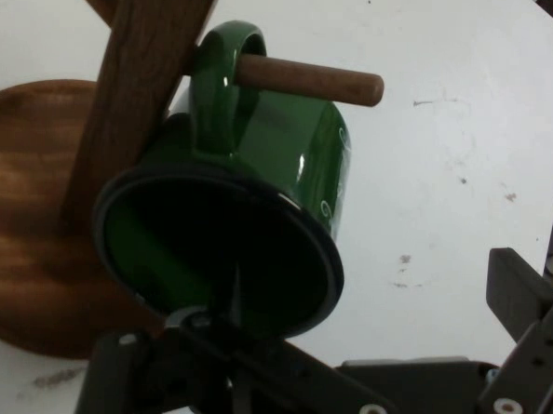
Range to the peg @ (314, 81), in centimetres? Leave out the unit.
17
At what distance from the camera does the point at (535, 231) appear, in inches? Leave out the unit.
18
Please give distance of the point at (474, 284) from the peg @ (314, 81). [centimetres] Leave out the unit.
27
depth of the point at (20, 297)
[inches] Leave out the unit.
10
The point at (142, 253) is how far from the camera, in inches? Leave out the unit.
8
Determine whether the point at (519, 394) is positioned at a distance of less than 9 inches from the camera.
Yep.
